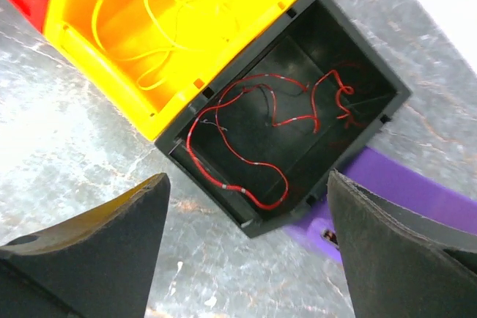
Cropping away the half of the image with the part of the black bin seen at (311, 43), which half would be kept, right or left?
(A) right
(B) left
B
Because of the black bin seen at (311, 43), which side of the frame is the risky lane, right or left?
(A) right
(B) left
A
Which way does the yellow bin seen at (162, 13) travel if it's shoved inward, toward the photo's middle, left or right?
(A) right
(B) left
A
